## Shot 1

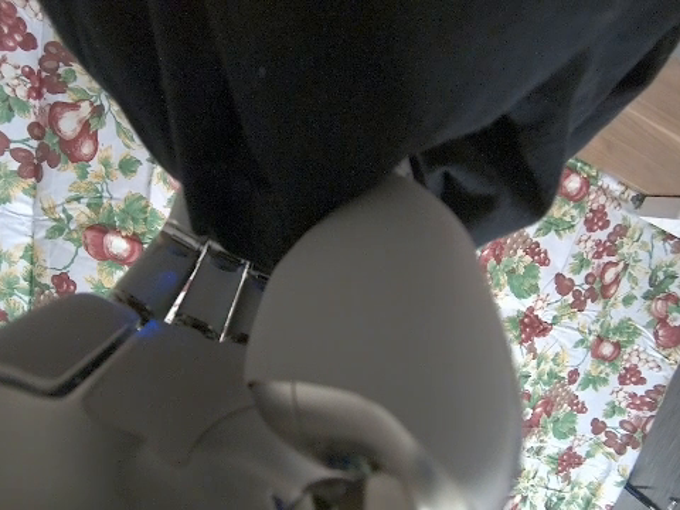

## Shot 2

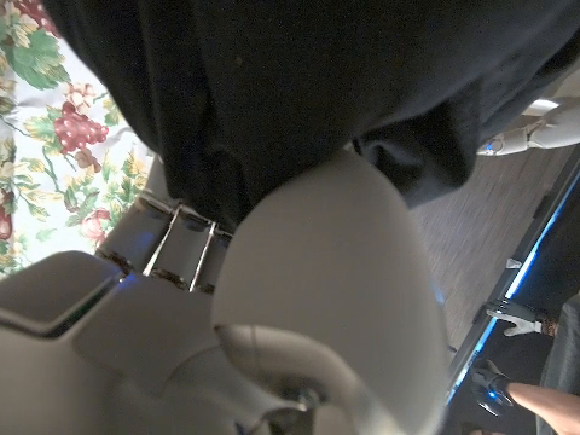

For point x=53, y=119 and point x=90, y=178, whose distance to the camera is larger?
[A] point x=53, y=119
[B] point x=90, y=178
[B] point x=90, y=178

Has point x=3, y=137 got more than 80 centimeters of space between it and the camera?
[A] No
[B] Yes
[A] No

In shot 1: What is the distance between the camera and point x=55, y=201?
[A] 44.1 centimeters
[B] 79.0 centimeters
[A] 44.1 centimeters

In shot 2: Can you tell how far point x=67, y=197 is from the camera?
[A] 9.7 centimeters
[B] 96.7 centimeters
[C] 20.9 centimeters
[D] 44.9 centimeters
[D] 44.9 centimeters

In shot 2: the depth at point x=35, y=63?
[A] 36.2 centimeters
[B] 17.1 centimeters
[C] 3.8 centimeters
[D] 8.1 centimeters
[A] 36.2 centimeters

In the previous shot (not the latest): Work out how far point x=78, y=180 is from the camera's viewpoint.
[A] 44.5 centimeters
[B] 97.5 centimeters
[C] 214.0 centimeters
[A] 44.5 centimeters

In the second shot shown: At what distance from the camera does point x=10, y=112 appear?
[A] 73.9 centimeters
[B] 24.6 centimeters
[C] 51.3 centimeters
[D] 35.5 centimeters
[D] 35.5 centimeters

